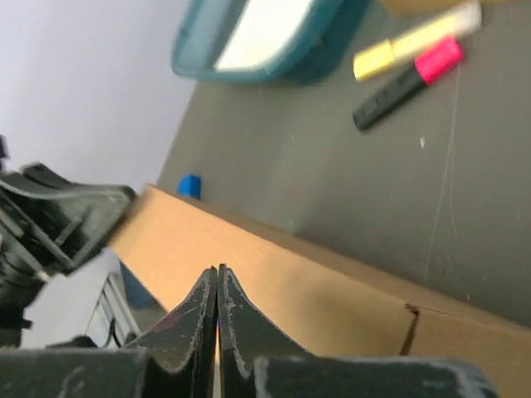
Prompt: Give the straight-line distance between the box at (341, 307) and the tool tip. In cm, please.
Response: 4.7 centimeters

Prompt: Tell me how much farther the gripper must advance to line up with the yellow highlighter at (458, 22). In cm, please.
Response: 25.3 centimeters

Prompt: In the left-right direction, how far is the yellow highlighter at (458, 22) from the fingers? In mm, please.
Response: 196 millimeters right

